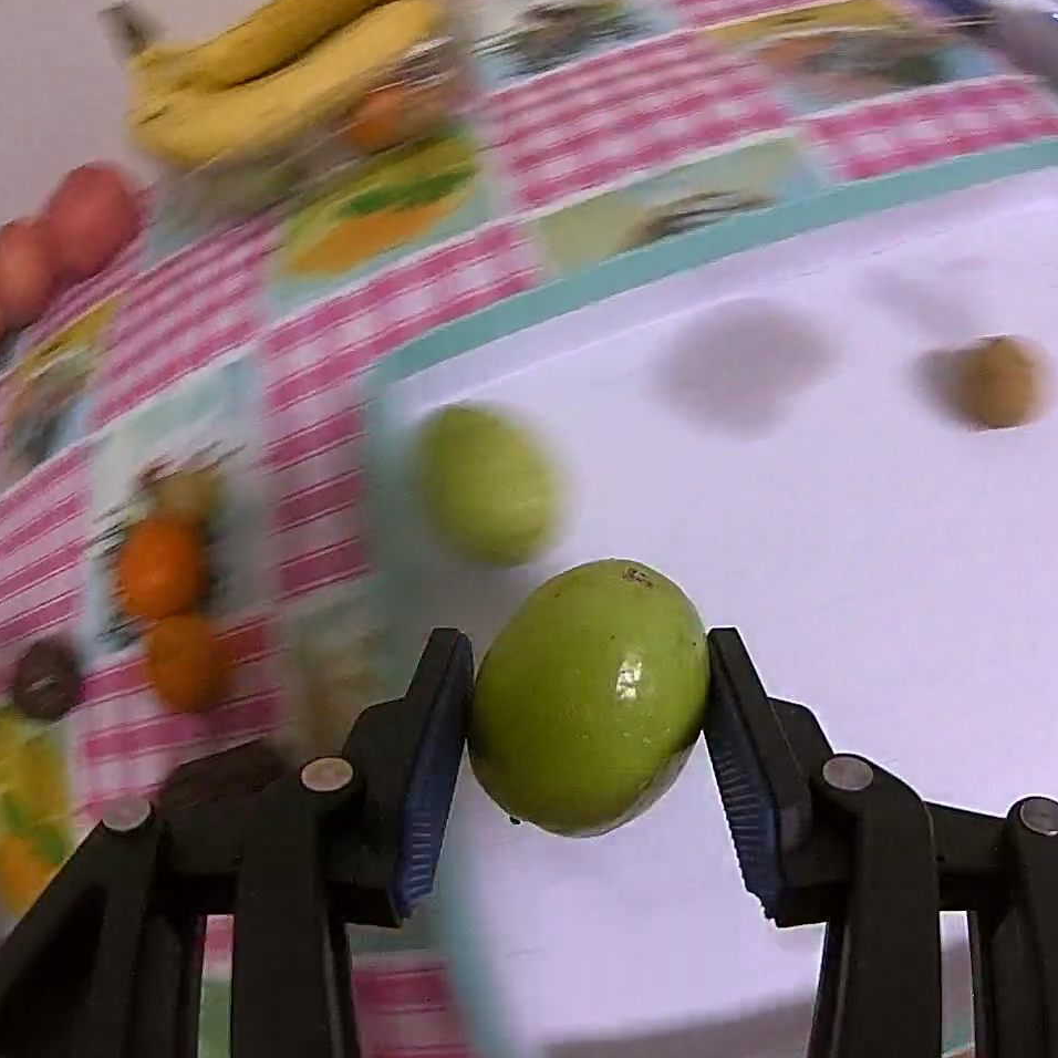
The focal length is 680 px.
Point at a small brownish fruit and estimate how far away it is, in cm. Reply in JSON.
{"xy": [992, 382], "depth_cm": 16.6}
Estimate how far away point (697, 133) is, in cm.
25.7
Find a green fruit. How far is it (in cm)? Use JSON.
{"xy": [590, 698], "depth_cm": 9.7}
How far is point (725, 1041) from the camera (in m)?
0.128
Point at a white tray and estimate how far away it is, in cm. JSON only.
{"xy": [967, 652], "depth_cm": 15.6}
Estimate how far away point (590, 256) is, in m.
0.242
